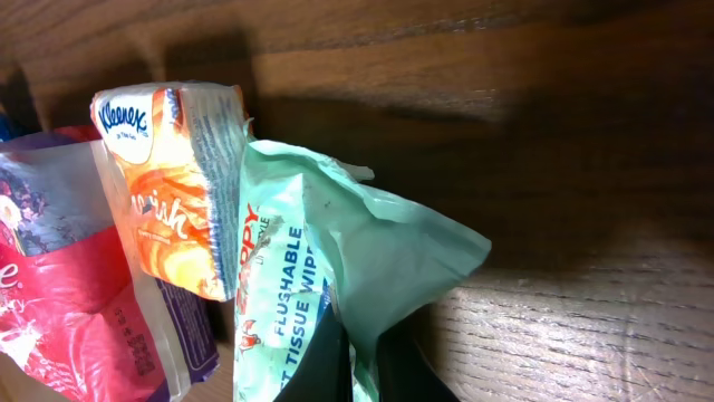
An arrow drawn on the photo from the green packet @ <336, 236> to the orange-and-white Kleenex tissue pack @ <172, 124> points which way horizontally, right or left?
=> left
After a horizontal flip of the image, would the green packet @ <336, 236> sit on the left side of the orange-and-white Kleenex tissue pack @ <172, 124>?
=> yes
